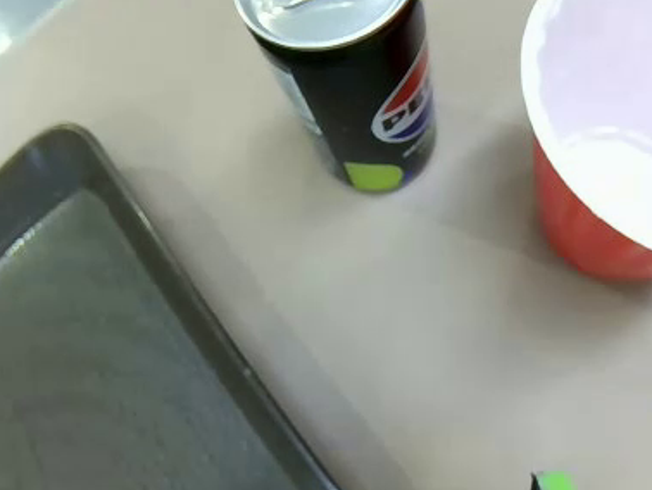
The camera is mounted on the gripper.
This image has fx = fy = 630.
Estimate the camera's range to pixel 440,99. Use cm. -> 26.5
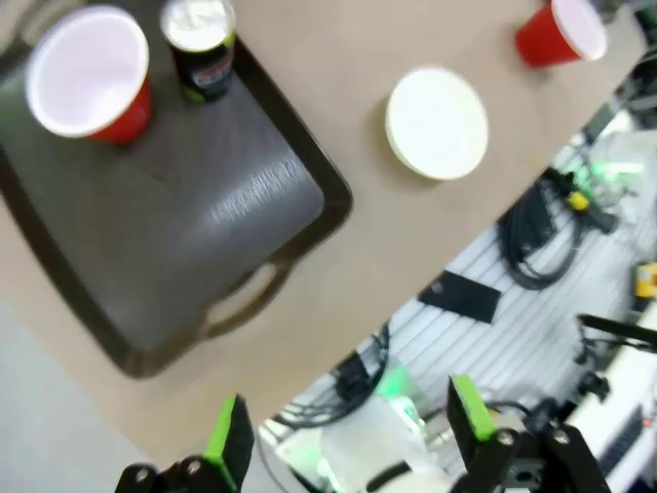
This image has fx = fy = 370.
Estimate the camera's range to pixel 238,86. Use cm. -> 33.8
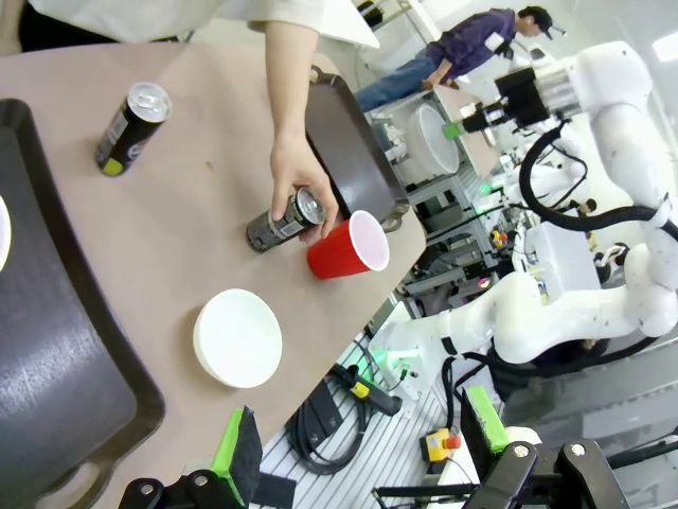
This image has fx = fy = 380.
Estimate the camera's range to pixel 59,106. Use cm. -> 34.9
